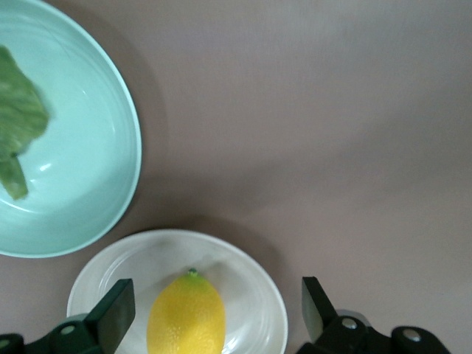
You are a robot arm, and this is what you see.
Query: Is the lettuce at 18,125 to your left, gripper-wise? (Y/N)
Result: Y
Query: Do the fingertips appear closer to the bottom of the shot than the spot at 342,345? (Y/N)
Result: N
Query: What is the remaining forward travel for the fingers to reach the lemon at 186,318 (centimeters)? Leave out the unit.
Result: 5.7
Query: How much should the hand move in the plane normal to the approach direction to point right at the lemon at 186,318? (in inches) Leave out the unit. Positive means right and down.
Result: -1.2, 2.3
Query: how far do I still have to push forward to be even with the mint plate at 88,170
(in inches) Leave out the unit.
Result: 3.9
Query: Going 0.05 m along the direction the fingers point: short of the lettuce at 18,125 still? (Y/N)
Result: Y
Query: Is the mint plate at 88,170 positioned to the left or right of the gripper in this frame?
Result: left
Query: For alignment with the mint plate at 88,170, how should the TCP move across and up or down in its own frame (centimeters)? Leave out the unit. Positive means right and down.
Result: -12.2, -5.6
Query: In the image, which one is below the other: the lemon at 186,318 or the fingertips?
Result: the lemon at 186,318
